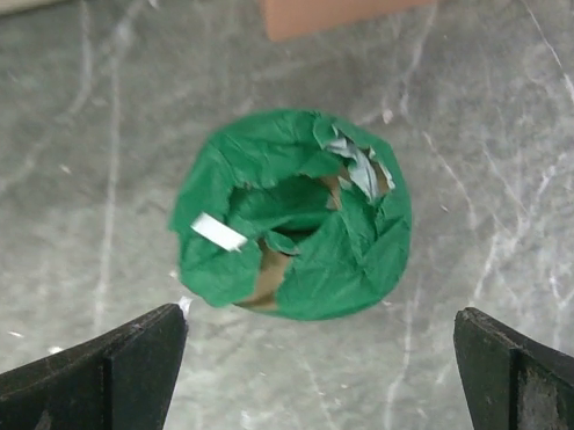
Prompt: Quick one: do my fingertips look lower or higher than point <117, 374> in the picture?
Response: The fingertips are higher in the picture.

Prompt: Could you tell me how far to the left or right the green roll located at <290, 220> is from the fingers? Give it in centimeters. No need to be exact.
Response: Should be 2 centimeters left.

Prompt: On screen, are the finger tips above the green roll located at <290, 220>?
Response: No.

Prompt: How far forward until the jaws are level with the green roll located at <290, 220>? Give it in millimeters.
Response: 75 millimeters in the pointing direction.

